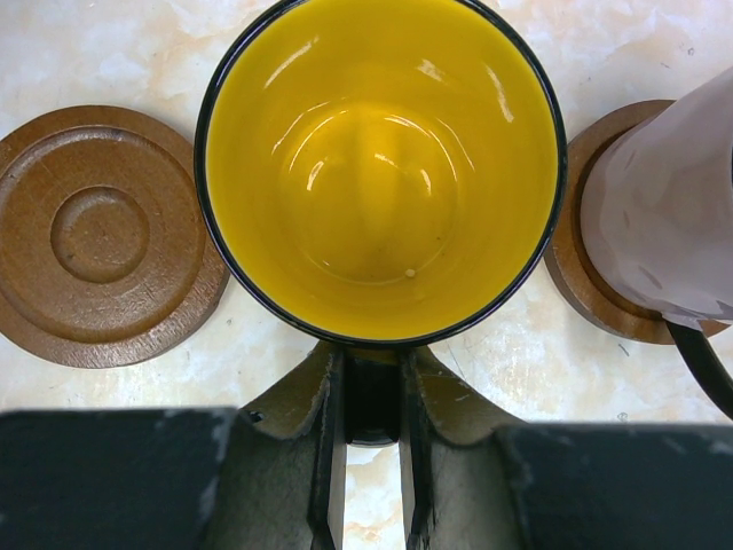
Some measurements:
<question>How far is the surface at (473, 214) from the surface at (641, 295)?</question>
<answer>Close to 89 millimetres.</answer>
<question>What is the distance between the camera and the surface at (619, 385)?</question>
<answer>It's roughly 206 millimetres from the lens.</answer>
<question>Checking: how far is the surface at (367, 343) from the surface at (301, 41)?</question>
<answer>About 77 millimetres.</answer>
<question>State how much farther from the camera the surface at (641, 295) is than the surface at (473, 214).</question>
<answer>by 39 millimetres</answer>
